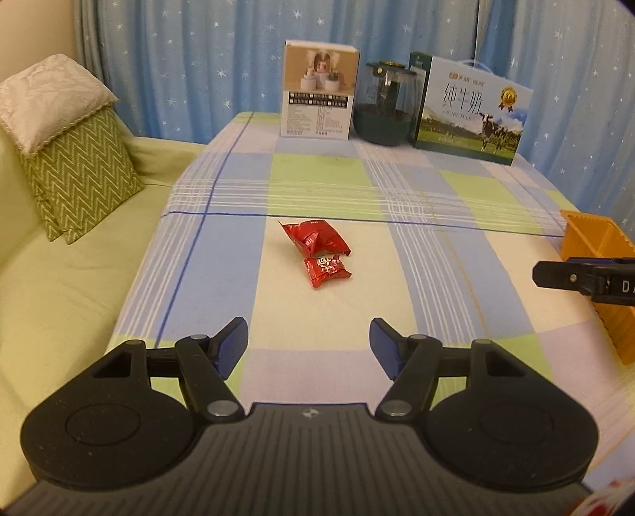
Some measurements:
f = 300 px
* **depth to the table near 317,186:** 408 mm
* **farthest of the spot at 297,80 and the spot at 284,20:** The spot at 284,20
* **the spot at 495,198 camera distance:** 445 mm
